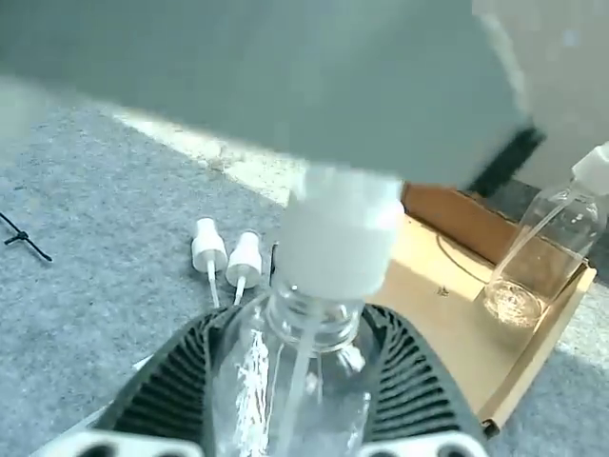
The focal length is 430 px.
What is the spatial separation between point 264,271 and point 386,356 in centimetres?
21.2

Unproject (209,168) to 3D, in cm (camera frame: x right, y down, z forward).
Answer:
(-9.5, -5.5, 38.8)

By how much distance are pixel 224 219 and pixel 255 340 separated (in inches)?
9.75

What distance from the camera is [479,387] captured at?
0.835 feet

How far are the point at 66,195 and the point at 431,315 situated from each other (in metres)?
0.292

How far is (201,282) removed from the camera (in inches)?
11.45

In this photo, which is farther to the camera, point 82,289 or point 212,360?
point 82,289

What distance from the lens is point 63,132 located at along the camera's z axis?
1.321 feet

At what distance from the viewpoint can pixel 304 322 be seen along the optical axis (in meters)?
0.094

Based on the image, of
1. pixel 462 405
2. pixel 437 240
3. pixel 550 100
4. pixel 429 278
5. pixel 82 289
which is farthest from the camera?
pixel 550 100

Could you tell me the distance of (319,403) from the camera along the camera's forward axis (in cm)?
9.6

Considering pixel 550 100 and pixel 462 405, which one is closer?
pixel 462 405

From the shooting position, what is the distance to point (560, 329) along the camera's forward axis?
0.243 m

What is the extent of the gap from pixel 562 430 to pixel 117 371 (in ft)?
0.825

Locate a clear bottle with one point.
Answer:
[258, 382]

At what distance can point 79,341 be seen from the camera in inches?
9.80

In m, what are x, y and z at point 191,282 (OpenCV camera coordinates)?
(-0.083, 0.036, 0.290)

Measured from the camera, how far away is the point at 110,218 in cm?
32.6
